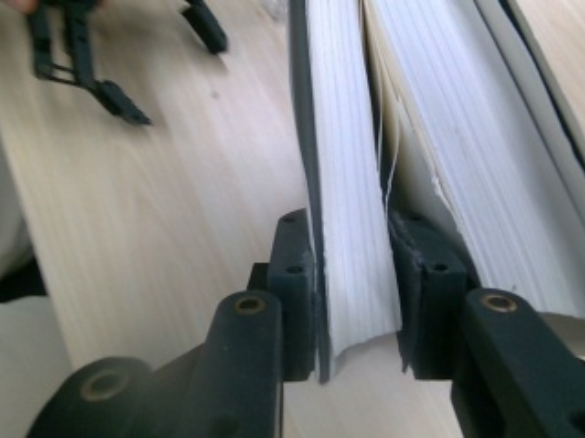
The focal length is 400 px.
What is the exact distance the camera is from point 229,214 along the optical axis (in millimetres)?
287

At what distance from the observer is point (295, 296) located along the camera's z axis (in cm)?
7.7

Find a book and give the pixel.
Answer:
(492, 183)

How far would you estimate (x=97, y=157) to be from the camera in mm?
290

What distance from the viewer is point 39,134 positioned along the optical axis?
0.956 ft

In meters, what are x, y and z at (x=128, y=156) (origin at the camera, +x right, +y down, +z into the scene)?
(-0.118, -0.046, 0.293)

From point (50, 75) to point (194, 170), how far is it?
103 millimetres

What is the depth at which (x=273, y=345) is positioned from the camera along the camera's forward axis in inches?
2.37

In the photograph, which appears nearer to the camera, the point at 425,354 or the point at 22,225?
the point at 425,354

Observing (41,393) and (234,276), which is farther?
(41,393)

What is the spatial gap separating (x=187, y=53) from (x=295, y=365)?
305 mm

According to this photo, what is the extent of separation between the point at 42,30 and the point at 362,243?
25.5cm

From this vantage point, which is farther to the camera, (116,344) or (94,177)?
(94,177)

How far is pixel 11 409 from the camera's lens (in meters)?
0.304

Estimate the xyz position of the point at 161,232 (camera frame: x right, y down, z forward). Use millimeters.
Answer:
(-90, 10, 279)

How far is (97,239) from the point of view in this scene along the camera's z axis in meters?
0.274

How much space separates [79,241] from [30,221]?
0.035 meters

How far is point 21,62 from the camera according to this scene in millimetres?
306
